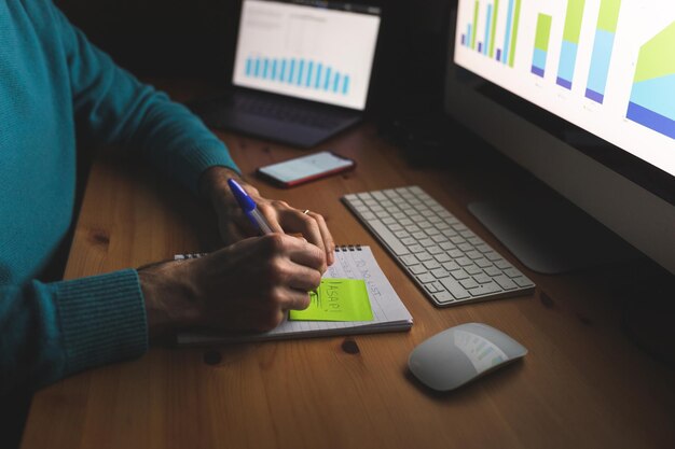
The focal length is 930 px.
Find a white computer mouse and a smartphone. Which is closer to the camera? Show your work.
White computer mouse: at (462, 355), depth ~ 76.3 cm
Smartphone: at (305, 168), depth ~ 112.0 cm
Comparison: 76.3 < 112.0
Answer: white computer mouse
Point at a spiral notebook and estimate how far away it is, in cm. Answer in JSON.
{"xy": [301, 330], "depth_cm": 80.5}
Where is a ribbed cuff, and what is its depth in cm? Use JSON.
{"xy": [101, 319], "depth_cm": 76.5}
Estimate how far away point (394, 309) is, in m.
0.83
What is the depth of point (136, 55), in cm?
149.8
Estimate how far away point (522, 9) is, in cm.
97.4
